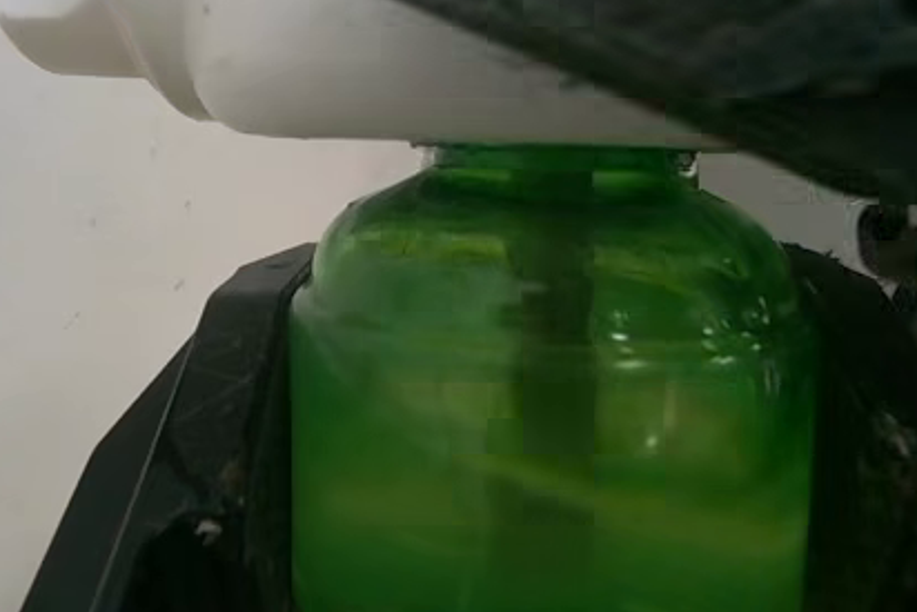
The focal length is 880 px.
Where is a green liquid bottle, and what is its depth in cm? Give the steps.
Pixel: (550, 495)
Opposite edges: (290, 435), (813, 435)
Size in pixels = 813 - 290 = 523 px
Physical size ~ 4.0 cm
Distance from the camera = focal length * physical size / size in pixels = 880 * 4.0 / 523 = 6.7 cm
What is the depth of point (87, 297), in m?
0.281
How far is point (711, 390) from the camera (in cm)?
6.1
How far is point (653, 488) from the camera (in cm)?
6.1
